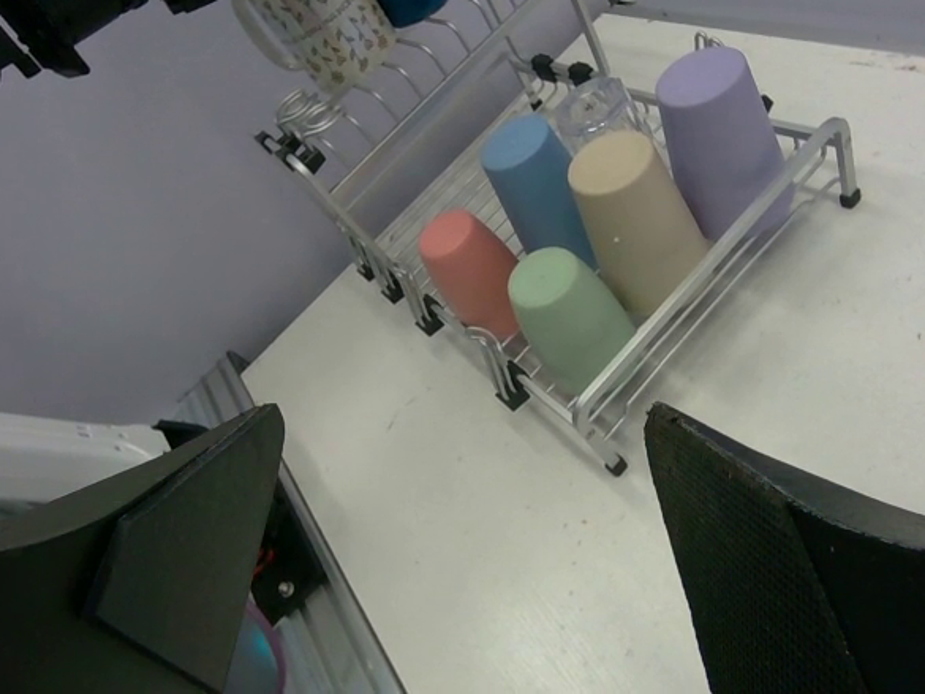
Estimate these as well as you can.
side-to-side offset of the white flower-printed mug from fingertips
Answer: 11.7 centimeters to the left
side-to-side offset of the dish rack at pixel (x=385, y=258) from fingertips
Answer: 7.5 centimeters to the left
Tell me whether the jaws would still fall short of the dish rack once pushed 17 centimeters along their axis.
Answer: yes
